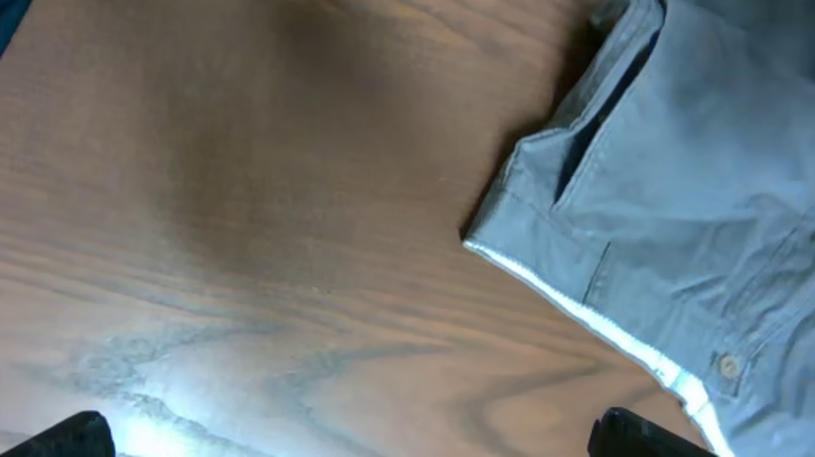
<question>keeping the gripper still, which horizontal direction in the frame should the grey shorts seen at (664, 212) go to line up with it?</question>
<answer>Left</answer>
<question>Is the gripper's fingertip position past the grey shorts seen at (664, 212) after moving 20 centimeters forward? Write 1 for yes and 0 for no.</question>
<answer>0</answer>
